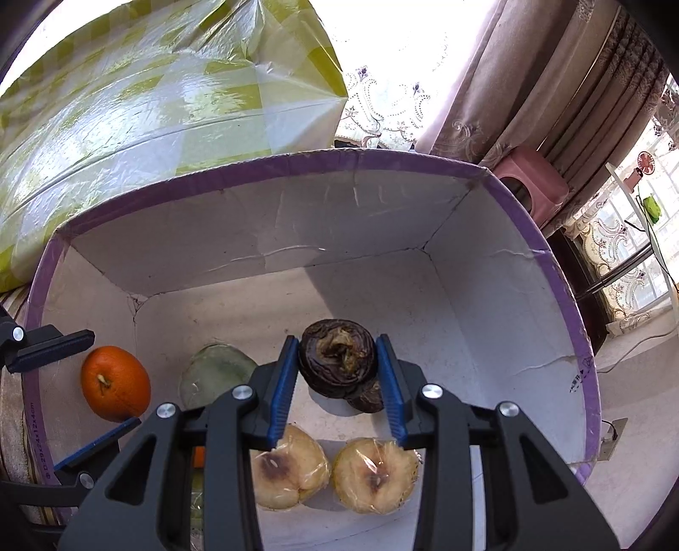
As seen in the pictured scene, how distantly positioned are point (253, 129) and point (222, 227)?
0.066 meters

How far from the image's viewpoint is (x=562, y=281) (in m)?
0.130

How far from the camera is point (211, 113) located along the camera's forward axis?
146 millimetres

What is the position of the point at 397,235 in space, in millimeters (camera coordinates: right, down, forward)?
(52, -39, 223)

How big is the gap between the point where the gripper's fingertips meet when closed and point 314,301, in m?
0.091

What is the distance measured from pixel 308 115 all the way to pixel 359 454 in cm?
22.8

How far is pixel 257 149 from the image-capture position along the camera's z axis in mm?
132

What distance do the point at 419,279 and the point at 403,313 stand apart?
4.0 centimetres

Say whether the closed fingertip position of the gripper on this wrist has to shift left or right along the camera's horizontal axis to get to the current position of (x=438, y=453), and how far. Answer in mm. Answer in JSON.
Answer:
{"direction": "right", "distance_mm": 24}

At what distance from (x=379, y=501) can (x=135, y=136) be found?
0.315m

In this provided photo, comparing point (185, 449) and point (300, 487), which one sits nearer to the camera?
point (185, 449)

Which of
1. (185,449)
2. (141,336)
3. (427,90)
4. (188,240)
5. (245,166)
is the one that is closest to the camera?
(185,449)

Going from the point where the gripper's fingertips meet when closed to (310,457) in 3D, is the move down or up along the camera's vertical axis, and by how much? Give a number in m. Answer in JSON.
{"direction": "down", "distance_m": 0.075}

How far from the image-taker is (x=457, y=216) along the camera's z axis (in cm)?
20.3

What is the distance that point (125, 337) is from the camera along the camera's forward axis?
158mm

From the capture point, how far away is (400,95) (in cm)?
77.4

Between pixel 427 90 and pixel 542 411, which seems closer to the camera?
pixel 542 411

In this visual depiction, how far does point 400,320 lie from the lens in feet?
0.724

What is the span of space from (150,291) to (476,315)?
285 mm

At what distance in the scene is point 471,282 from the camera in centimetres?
20.9

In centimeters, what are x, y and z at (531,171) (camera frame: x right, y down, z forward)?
(69.1, -38.6, 68.8)

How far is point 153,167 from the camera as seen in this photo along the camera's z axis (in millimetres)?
118

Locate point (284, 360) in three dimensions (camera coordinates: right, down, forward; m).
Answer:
(-0.021, 0.032, 0.099)

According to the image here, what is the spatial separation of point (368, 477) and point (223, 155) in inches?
8.63

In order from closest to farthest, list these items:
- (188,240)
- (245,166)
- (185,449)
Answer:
1. (185,449)
2. (245,166)
3. (188,240)

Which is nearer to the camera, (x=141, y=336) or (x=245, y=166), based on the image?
(x=245, y=166)

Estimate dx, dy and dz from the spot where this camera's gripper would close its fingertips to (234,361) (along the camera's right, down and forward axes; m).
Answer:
(-0.067, 0.015, 0.021)
